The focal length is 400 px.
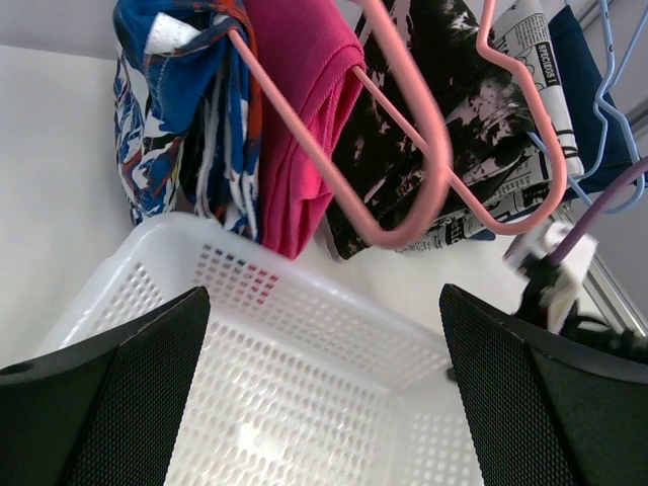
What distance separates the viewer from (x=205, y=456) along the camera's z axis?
358 mm

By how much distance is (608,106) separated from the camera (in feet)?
1.421

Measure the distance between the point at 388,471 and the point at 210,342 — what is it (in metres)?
0.231

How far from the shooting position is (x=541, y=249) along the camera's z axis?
10.53 inches

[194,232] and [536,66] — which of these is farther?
[536,66]

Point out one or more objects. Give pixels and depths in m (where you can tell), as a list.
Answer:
- pink hanger (434, 137)
- basket (304, 404): 0.415 m
- blue patterned trousers (162, 122)

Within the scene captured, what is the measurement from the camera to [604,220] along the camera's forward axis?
0.796m

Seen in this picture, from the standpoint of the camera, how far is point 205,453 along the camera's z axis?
359 millimetres

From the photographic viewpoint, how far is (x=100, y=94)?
52.0cm

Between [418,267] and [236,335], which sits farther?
[418,267]

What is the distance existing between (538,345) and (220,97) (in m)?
0.220

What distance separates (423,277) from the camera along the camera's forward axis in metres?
0.578

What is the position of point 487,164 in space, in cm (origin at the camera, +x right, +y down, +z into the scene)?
(13.4, -6.9, 33.0)

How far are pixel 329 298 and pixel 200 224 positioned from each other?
13.3cm

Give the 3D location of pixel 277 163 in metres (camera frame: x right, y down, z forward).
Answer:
(-0.033, -0.056, 0.266)

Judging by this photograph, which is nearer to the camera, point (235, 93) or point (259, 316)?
point (235, 93)

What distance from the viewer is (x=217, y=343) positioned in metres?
0.414

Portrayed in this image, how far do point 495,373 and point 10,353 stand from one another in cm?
40.7
